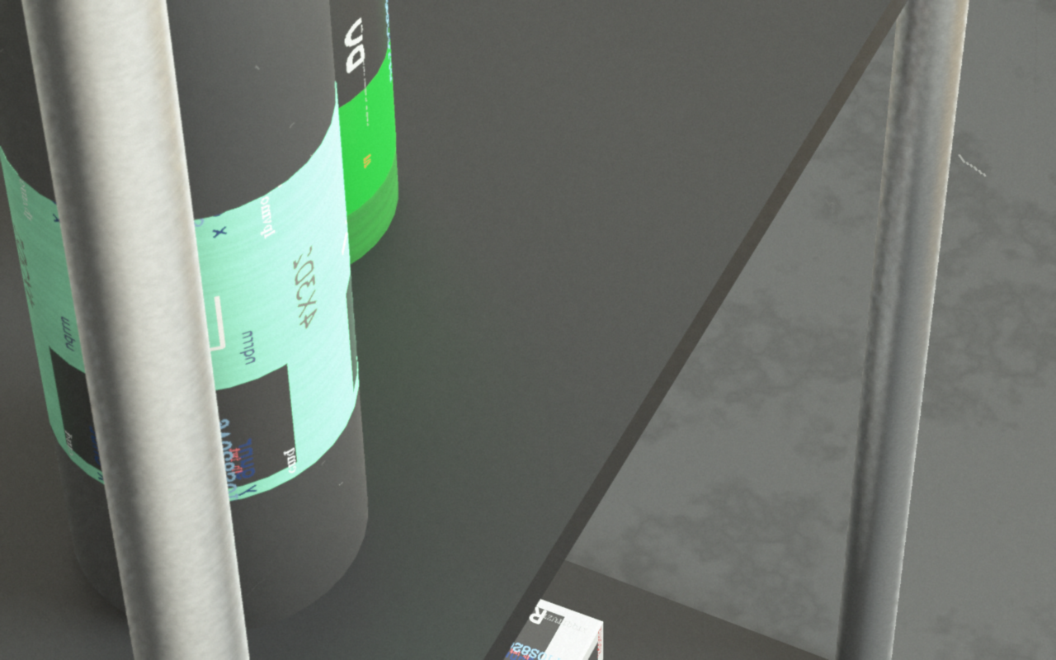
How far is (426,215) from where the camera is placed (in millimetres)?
711

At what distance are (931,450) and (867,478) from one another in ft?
0.516

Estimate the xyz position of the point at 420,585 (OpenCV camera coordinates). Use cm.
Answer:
(-2.1, 5.1, 64.2)

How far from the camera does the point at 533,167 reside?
2.363 feet

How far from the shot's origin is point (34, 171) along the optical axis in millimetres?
551

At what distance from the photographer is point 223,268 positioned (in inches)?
22.05

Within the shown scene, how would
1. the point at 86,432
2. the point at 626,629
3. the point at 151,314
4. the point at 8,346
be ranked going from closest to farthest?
the point at 151,314
the point at 86,432
the point at 8,346
the point at 626,629

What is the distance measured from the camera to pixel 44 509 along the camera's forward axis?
65.6 centimetres

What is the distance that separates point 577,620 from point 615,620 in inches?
4.38

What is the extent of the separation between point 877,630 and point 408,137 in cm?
30.7

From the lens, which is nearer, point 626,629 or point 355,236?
point 355,236

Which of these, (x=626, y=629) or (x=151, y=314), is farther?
(x=626, y=629)

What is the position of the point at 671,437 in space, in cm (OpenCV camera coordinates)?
(4.8, 3.6, 107.9)

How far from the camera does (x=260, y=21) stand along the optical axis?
0.533 meters

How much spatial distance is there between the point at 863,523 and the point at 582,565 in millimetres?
135

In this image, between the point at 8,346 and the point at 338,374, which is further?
the point at 8,346

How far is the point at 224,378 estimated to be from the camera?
580 millimetres

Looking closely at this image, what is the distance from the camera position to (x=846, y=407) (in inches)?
42.78

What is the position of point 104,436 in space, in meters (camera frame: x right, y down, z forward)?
(-0.058, 0.015, 0.444)

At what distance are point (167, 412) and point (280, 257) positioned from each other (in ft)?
0.434

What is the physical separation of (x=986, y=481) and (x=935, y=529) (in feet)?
0.089

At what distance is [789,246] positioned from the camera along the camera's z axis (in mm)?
1137

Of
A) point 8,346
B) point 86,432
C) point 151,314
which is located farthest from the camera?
point 8,346
